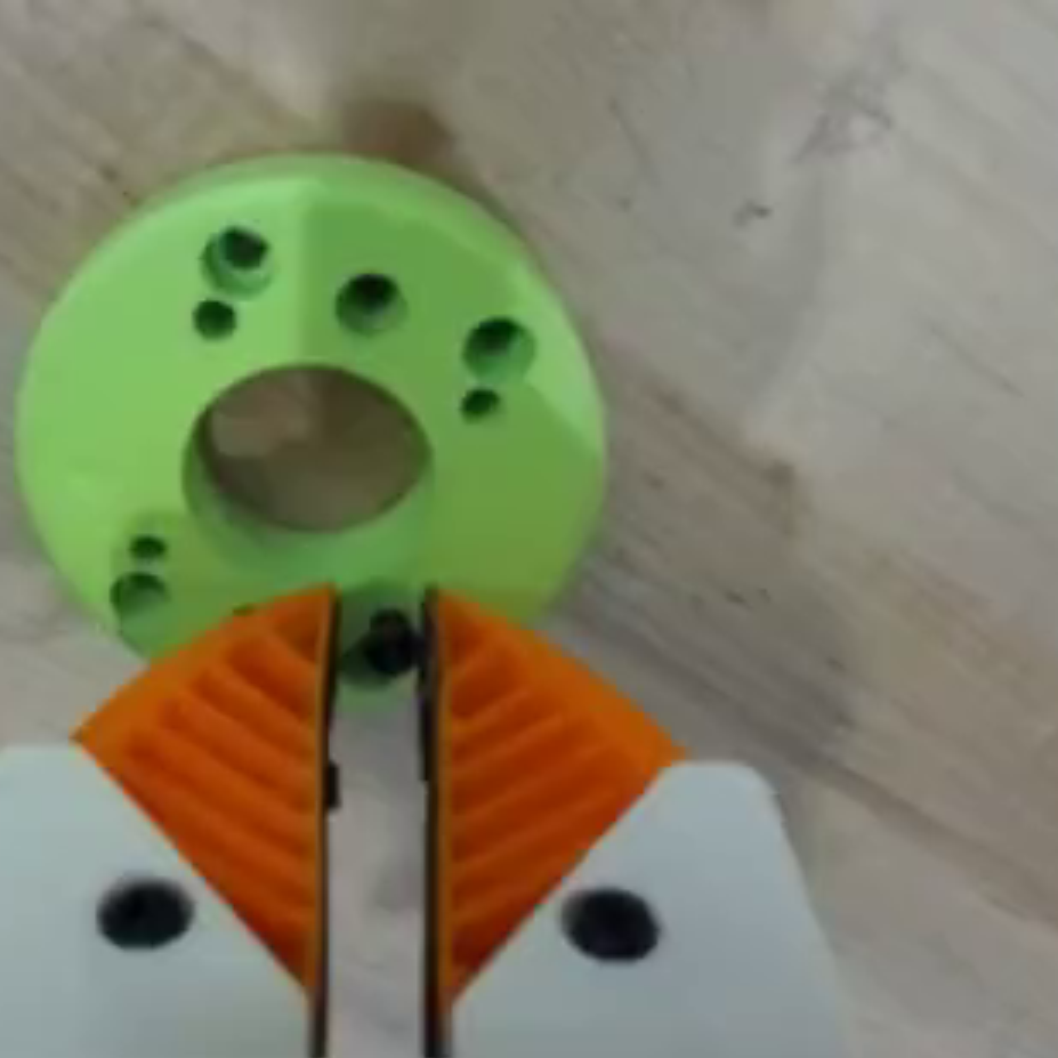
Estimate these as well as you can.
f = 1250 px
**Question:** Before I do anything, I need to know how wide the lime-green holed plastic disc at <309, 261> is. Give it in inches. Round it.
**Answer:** Approx. 3 in

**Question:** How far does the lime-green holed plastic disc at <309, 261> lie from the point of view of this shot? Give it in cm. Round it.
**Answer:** Approx. 18 cm

